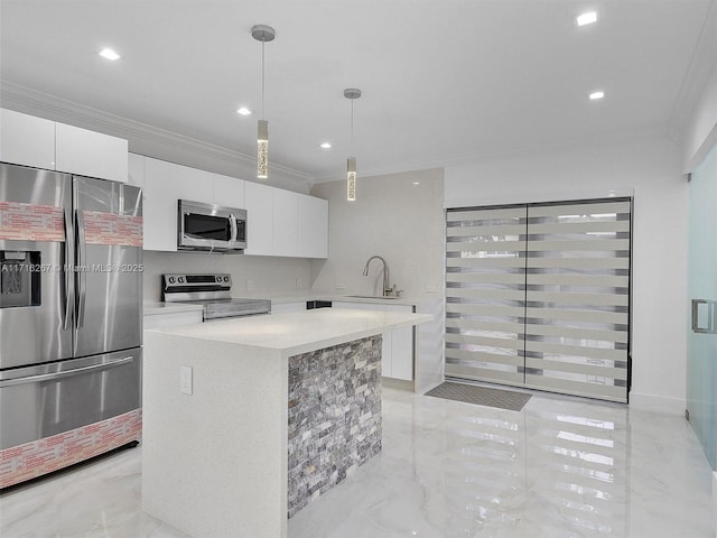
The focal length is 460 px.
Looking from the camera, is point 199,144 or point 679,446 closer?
point 679,446

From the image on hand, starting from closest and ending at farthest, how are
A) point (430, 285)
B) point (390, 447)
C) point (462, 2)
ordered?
point (462, 2)
point (390, 447)
point (430, 285)

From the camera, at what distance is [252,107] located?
3.49m

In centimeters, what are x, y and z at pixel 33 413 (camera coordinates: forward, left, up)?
(265, 190, -84)

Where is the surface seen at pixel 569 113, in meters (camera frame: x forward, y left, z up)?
(3.62, -1.68, 1.23)

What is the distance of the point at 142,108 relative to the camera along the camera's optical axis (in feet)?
11.6

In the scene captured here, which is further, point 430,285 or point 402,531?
point 430,285

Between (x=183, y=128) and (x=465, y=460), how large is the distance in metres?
3.52

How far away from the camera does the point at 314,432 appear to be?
8.14 feet

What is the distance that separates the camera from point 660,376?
404 cm

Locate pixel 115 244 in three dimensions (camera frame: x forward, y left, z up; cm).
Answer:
(305, 163, 16)

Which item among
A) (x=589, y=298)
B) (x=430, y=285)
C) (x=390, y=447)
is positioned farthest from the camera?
(x=430, y=285)

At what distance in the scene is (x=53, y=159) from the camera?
9.07 feet

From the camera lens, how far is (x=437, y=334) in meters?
5.02

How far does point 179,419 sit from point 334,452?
93cm

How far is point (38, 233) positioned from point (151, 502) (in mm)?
1656

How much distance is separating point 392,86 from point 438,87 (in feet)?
1.04

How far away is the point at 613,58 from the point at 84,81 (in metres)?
3.34

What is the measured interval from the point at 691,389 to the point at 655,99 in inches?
89.9

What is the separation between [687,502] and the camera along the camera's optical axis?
8.08ft

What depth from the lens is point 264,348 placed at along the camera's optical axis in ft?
6.07

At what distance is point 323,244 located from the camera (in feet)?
19.3

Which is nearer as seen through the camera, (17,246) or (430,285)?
(17,246)
